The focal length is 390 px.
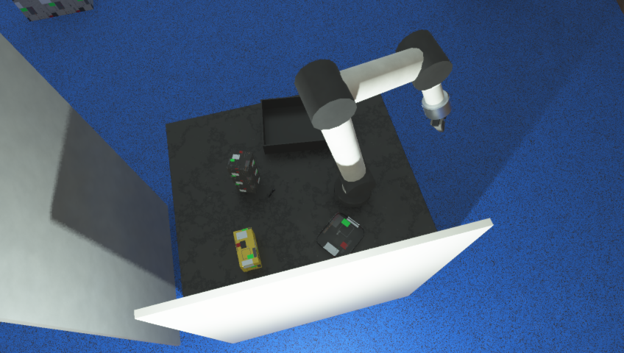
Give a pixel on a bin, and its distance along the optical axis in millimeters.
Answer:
[288, 126], 1553 millimeters

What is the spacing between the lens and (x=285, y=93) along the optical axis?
257.5 cm

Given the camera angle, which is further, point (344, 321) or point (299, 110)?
point (344, 321)

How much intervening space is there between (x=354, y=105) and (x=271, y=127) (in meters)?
0.760

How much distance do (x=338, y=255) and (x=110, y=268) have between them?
0.817 m

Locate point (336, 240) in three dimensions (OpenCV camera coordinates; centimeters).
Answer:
(8.5, 22.3, 134.1)

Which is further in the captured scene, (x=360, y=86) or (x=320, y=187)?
(x=320, y=187)

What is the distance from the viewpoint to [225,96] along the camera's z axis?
8.449 ft

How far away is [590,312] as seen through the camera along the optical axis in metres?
1.925

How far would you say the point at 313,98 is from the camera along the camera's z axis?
0.816m

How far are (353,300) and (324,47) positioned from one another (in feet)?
5.993

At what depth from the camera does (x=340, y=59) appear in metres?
2.689

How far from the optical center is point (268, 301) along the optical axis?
1.152 metres

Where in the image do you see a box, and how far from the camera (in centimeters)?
[247, 249], 126.3 centimeters

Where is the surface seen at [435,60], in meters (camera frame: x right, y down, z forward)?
(0.304, -0.286, 0.956)

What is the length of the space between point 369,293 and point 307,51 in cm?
181.6

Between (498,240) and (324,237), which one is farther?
(498,240)

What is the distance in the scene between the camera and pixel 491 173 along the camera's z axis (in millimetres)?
2277

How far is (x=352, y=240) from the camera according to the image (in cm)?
134.0
